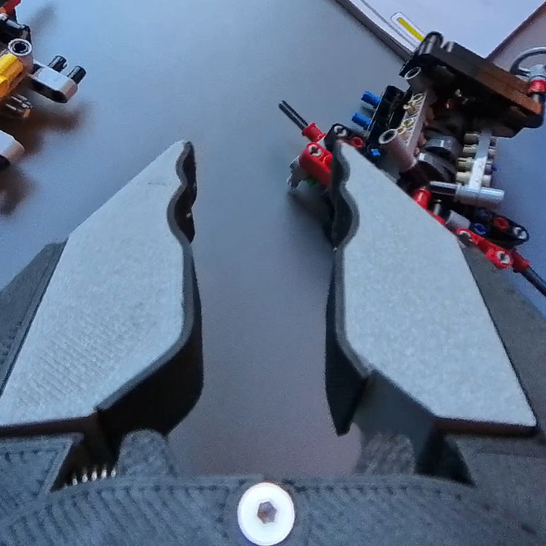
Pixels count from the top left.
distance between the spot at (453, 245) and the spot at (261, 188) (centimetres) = 10.5
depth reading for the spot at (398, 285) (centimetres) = 8.6
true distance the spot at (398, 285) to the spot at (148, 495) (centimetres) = 5.2
